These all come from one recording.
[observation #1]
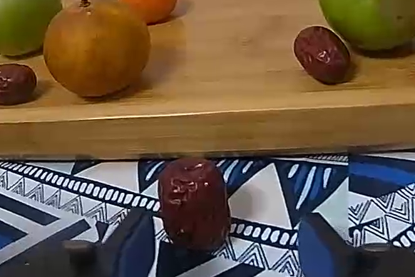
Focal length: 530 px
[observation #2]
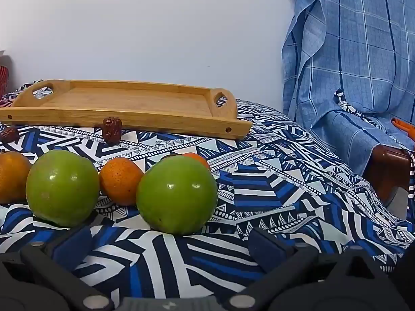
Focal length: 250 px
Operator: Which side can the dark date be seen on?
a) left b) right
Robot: a
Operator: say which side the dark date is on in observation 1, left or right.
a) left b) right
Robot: b
